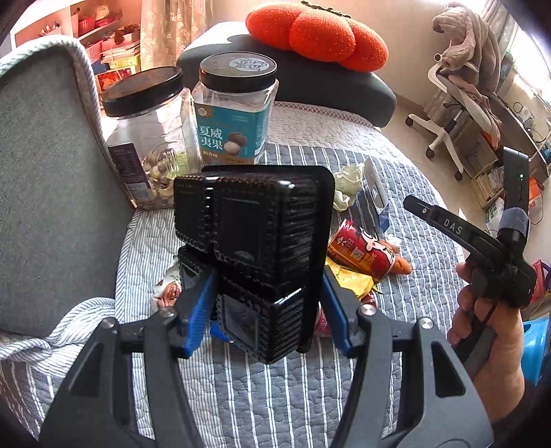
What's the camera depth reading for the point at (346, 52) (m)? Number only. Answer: 0.298
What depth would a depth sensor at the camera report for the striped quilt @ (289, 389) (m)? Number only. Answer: 0.180
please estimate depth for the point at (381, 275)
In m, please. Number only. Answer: 0.228
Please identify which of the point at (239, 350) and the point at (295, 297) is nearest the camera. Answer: point at (295, 297)
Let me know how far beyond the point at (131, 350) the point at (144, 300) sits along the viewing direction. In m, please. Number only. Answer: 0.141
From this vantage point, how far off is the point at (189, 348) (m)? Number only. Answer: 0.063
